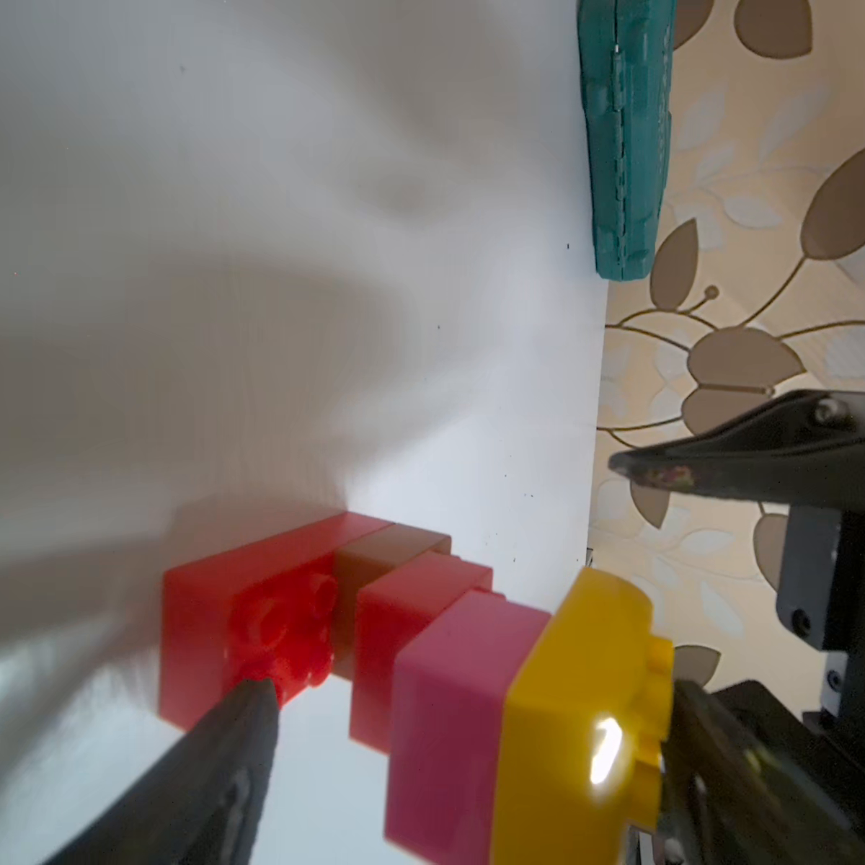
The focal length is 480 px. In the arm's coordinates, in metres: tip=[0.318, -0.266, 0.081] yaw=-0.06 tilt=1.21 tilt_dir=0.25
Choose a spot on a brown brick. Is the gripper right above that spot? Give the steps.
Brown brick: at (386, 548)
Where the gripper would land: (362, 672)
Offset right in the image ~ 0.026 m
Offset up in the image ~ 0.016 m
Image right, in the arm's axes = (cos(yaw), sin(yaw)) = (cos(-0.06), sin(-0.06)) = (0.998, -0.060)
Image up, in the arm's axes = (-sin(yaw), cos(yaw)) = (0.060, 0.998)
Move = offset right * image right + offset up * image up = 0.026 * (0.998, -0.060) + 0.016 * (0.060, 0.998) = (0.027, 0.014) m
Goal = tip + move = (0.318, -0.266) + (0.027, 0.014) = (0.345, -0.252) m
Distance to move = sqrt(0.027**2 + 0.014**2) = 0.030 m
Lined up (within 0.02 m)? 0.030 >= 0.02, so no
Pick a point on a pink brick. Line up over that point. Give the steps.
Pink brick: at (458, 664)
Where the gripper would land: (362, 672)
Offset right in the image ~ -0.011 m, ignoring height (the point only appears right of the landing spot because of the viewpoint)
Offset up in the image ~ 0.016 m
Image right, in the arm's axes = (cos(yaw), sin(yaw)) = (cos(-0.06), sin(-0.06)) = (0.998, -0.060)
Image up, in the arm's axes = (-sin(yaw), cos(yaw)) = (0.060, 0.998)
Move = offset right * image right + offset up * image up = -0.011 * (0.998, -0.060) + 0.016 * (0.060, 0.998) = (-0.010, 0.017) m
Goal = tip + move = (0.318, -0.266) + (-0.010, 0.017) = (0.308, -0.249) m
Distance to move = sqrt((-0.010)**2 + 0.017**2) = 0.01972 m
Lined up already (within 0.02 m)? 0.01972 < 0.02, so yes
